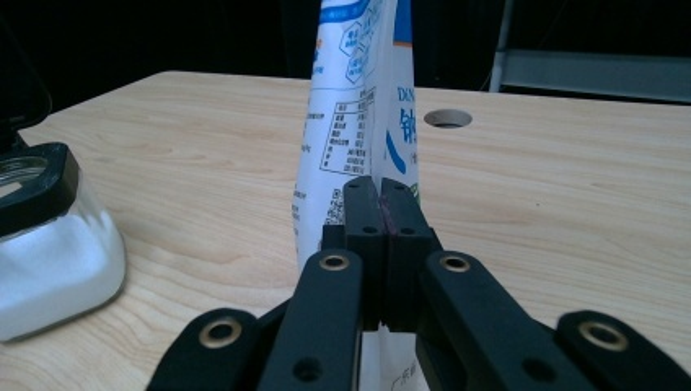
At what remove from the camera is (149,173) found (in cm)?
34.2

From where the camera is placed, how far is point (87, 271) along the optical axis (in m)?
0.197

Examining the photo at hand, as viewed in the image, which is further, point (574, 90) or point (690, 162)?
point (574, 90)

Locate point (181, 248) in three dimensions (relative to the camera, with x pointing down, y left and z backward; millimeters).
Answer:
(37, 114, -248)

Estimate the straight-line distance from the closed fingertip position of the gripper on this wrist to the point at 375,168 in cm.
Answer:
1.5

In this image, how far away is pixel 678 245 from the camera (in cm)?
20.7

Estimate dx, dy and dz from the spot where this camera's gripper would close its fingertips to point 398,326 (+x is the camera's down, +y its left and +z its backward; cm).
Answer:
(2.4, -0.4, 3.0)

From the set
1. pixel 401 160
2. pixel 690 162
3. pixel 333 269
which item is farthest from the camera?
pixel 690 162

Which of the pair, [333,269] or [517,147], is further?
[517,147]

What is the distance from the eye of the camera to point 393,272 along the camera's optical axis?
0.260 ft

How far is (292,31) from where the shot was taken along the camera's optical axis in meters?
1.407

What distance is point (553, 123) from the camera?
344mm

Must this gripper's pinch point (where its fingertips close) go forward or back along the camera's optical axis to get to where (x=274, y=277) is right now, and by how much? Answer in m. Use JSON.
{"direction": "forward", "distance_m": 0.105}

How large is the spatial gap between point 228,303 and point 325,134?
12.6 centimetres

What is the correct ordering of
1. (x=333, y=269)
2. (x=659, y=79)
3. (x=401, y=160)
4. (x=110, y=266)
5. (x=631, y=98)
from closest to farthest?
(x=333, y=269) → (x=401, y=160) → (x=110, y=266) → (x=659, y=79) → (x=631, y=98)

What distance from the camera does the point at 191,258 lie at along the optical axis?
239 millimetres

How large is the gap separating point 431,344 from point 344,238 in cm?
2.9

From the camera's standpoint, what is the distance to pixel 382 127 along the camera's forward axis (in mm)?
108

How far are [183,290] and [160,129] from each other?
0.285m

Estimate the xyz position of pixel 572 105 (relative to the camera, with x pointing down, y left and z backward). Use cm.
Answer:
(-9.6, -24.2, -37.3)

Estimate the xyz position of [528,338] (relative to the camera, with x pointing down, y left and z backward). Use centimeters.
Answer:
(2.1, -2.8, -5.3)

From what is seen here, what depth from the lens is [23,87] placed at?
21.1 cm

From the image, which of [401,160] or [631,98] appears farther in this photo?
[631,98]

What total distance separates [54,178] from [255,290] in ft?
0.387

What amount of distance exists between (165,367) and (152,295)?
7.58 inches

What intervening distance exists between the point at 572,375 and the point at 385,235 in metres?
0.044

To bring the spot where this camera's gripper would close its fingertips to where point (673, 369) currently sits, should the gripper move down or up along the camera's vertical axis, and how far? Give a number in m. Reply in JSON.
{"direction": "down", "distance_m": 0.018}
